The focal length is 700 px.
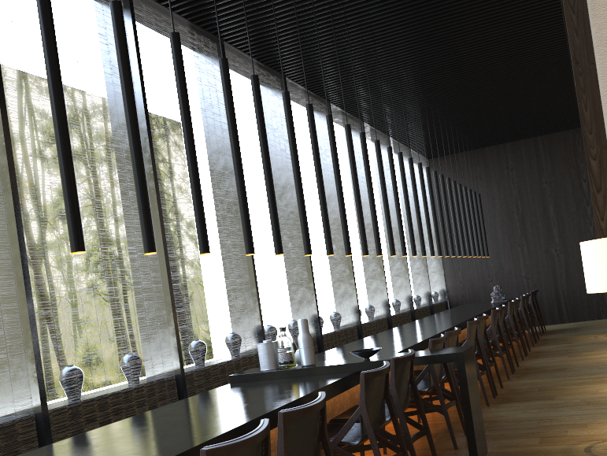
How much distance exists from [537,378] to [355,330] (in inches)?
108

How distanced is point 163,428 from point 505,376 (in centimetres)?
564

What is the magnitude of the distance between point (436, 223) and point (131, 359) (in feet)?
18.3

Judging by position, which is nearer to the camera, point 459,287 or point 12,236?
point 12,236

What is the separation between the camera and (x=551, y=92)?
11.1 m

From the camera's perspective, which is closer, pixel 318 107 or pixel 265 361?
pixel 265 361

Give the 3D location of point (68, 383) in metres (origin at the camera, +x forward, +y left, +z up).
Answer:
(4.59, 1.55, -1.03)

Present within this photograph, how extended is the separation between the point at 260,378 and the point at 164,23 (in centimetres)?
347

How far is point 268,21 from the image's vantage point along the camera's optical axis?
6.95 m

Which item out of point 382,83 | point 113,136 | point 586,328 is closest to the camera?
point 113,136

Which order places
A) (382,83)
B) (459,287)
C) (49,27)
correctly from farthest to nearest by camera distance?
(459,287)
(382,83)
(49,27)

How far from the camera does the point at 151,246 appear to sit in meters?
3.46

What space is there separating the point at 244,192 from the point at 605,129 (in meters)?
2.21

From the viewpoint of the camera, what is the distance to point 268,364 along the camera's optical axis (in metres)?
5.16

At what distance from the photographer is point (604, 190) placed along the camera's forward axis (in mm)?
3067

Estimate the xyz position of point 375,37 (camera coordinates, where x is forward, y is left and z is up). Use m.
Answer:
(7.71, -0.78, 2.04)

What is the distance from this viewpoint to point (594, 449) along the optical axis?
444 cm

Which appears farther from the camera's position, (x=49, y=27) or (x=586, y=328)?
(x=586, y=328)

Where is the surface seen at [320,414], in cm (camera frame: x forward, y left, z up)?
(303, -7, -82)

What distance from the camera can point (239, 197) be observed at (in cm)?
448

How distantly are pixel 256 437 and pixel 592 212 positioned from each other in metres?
13.3

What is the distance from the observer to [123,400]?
492cm

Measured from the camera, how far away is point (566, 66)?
32.3 ft
